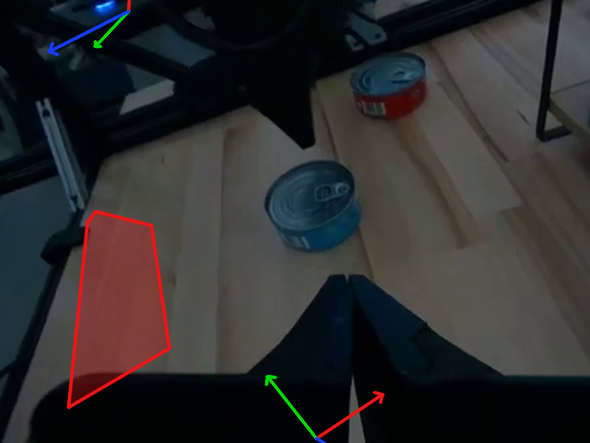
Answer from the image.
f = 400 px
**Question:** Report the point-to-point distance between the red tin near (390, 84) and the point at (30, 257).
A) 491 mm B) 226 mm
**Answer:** A) 491 mm

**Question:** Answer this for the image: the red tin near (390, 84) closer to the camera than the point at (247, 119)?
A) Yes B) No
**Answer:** A) Yes

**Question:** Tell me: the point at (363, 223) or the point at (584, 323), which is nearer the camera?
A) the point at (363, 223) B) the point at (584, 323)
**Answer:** B) the point at (584, 323)

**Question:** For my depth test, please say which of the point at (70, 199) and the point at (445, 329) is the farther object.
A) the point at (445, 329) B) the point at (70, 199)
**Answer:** B) the point at (70, 199)

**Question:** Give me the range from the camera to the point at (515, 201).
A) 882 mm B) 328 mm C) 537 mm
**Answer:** B) 328 mm

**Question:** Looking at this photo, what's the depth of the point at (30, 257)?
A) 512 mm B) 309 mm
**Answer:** A) 512 mm

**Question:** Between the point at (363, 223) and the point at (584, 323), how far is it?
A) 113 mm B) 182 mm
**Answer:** B) 182 mm

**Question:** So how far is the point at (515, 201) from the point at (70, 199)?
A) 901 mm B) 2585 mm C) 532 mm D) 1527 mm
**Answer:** C) 532 mm

